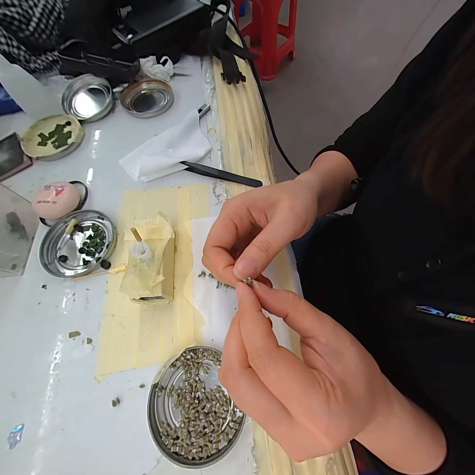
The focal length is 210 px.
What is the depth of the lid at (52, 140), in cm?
30.7
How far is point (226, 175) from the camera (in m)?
0.262
